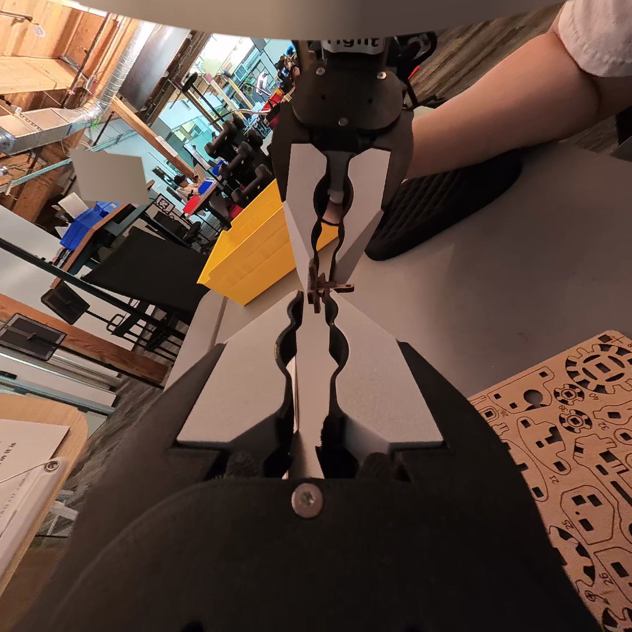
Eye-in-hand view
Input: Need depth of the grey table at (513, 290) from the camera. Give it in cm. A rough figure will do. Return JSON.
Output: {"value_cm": 21}
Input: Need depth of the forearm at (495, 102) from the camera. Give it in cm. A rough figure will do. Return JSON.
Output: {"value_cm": 26}
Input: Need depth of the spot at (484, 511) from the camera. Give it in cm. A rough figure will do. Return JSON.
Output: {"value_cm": 5}
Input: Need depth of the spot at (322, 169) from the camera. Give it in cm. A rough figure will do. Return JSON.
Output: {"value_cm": 17}
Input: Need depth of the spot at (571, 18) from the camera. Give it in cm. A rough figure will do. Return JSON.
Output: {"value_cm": 23}
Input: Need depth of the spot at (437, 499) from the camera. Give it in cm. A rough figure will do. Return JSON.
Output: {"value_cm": 5}
